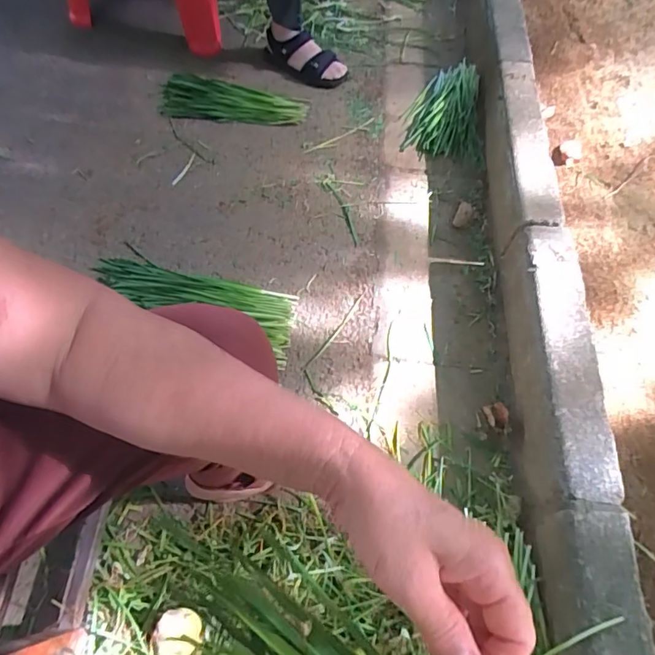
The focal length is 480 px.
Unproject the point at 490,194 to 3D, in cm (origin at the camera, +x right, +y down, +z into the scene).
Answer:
(36.8, -29.9, 108.8)

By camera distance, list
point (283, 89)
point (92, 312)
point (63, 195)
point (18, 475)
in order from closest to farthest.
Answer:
point (92, 312) < point (18, 475) < point (63, 195) < point (283, 89)

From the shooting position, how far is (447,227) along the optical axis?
1056 millimetres

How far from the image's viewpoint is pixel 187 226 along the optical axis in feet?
3.297

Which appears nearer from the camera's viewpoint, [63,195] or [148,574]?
[148,574]

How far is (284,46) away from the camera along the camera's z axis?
126.4 cm

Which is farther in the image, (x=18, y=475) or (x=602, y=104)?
(x=602, y=104)

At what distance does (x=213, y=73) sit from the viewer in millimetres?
1286

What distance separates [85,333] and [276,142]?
96.7cm

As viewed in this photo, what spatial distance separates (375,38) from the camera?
139.9 centimetres

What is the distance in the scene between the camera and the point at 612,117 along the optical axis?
48.84 inches

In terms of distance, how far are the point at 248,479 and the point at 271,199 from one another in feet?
2.174

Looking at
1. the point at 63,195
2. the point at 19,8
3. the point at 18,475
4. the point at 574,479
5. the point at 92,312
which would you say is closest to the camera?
the point at 92,312

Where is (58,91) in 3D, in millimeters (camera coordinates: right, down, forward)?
(-648, -569, 1165)

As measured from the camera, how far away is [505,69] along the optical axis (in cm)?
112.6

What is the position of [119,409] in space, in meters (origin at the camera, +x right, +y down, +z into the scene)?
(-0.126, 0.050, 0.294)

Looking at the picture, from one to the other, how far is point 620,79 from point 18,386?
1585 millimetres

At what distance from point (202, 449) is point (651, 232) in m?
1.136

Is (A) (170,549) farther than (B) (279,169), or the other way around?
(B) (279,169)

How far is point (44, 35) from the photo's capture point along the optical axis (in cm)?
141.0

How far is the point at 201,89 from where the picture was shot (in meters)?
1.204

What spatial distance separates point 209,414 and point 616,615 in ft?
1.986

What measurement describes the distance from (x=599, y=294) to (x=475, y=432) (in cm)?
41.3
